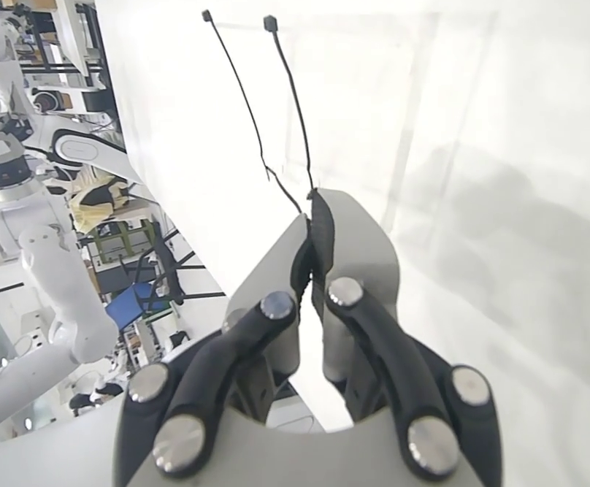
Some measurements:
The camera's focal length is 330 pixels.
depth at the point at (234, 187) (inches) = 12.4
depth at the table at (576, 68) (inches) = 2.8
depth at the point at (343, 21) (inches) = 5.2
